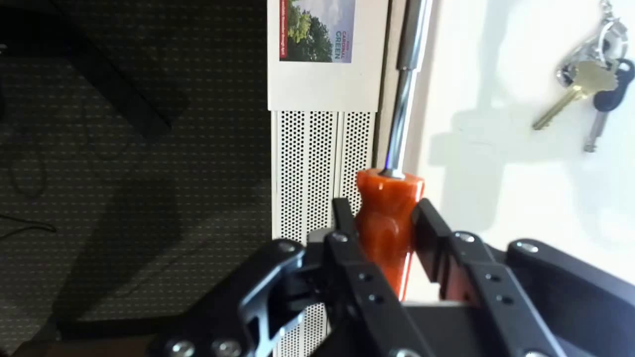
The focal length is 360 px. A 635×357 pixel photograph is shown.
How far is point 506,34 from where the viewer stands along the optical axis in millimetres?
223

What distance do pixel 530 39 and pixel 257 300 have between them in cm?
22.8

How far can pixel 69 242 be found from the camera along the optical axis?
1.11 metres

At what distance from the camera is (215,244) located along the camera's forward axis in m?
1.15

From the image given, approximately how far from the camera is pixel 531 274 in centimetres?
11.4

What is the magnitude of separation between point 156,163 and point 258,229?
0.36 m

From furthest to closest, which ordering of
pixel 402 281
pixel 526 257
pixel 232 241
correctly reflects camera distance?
pixel 232 241 → pixel 402 281 → pixel 526 257

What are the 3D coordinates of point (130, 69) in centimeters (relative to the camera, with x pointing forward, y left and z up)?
(95.2, 49.3, 29.0)

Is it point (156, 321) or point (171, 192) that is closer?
point (171, 192)

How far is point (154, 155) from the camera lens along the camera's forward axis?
1.04 m

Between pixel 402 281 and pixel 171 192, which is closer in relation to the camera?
pixel 402 281

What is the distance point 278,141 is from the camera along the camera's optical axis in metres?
0.41

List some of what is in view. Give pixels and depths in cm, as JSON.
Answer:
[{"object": "white panel", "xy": [322, 89], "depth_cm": 39.5}]

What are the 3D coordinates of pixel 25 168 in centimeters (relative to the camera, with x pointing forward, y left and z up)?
(102.5, 82.7, 3.4)

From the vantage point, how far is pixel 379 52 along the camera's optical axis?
1.268 feet

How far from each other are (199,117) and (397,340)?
102.0cm

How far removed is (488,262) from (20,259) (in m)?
1.42

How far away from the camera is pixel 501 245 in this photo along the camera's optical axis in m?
0.27
